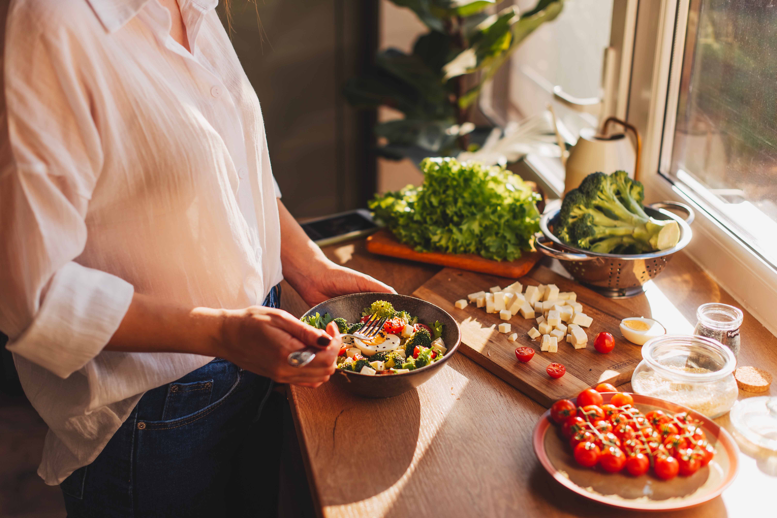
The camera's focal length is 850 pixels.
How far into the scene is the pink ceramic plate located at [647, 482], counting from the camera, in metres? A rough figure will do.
Depth: 0.95 m.

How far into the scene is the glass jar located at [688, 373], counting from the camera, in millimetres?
I'd estimate 1052 mm.

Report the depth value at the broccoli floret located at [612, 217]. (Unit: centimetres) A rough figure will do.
Somewhere near 136 cm.

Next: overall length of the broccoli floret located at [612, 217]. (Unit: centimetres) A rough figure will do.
Roughly 19 cm at its longest.

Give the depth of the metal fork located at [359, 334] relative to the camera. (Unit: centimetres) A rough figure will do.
It's roughly 116 cm from the lens.

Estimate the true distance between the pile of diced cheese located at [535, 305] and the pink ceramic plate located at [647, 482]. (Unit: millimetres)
It comes to 406 mm.

